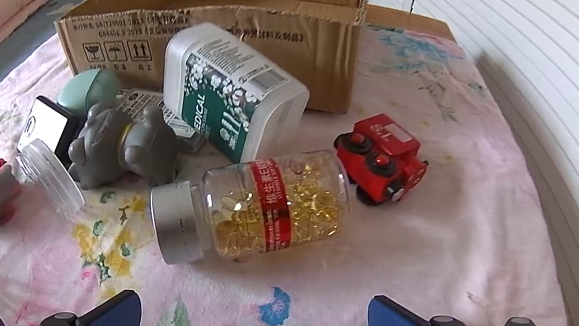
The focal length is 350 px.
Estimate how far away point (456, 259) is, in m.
0.179
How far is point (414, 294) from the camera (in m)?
0.169
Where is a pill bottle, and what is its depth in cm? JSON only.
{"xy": [250, 208], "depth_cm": 15.7}
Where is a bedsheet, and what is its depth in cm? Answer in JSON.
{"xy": [466, 249], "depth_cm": 18.2}
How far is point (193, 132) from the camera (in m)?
0.236
